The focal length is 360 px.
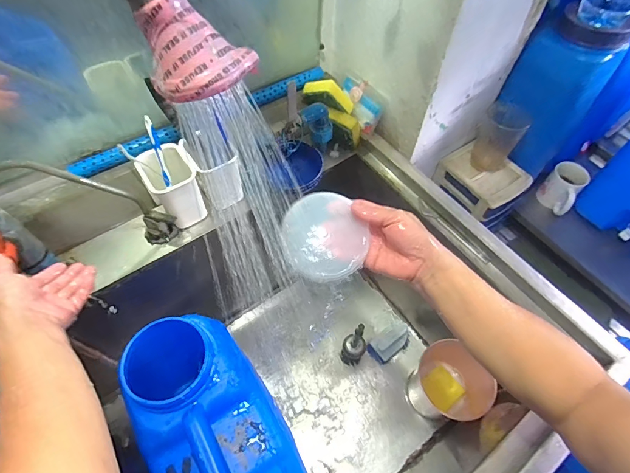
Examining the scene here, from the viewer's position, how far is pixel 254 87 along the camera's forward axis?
27.25 inches

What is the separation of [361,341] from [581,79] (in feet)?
2.32

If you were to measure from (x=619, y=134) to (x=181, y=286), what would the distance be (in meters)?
1.44

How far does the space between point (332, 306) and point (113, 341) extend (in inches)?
19.96

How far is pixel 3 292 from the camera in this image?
0.38 meters

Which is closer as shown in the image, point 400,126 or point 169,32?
point 169,32

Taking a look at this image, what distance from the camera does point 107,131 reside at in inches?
23.34

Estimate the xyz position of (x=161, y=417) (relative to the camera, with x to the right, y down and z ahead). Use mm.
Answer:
(-202, 239, 481)

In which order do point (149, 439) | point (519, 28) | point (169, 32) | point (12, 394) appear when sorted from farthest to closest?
point (519, 28)
point (149, 439)
point (12, 394)
point (169, 32)

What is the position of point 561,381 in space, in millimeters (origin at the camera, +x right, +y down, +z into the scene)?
(239, 140, 344)

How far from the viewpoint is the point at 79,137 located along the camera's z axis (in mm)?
578

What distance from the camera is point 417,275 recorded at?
411mm

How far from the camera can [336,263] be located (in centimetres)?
42.4

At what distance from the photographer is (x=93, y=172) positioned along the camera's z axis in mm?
601

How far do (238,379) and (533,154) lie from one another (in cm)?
82.7

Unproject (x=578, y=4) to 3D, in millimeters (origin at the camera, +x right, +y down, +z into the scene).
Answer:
(478, -420, 641)

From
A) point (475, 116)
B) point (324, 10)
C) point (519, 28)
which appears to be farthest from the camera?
point (475, 116)

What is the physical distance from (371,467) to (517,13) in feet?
3.02

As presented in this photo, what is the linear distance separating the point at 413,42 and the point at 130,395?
2.144 ft

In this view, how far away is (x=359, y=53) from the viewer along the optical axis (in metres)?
0.68

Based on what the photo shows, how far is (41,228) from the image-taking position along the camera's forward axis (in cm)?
57.7

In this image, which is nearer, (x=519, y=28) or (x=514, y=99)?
(x=519, y=28)

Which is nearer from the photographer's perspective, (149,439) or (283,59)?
(149,439)
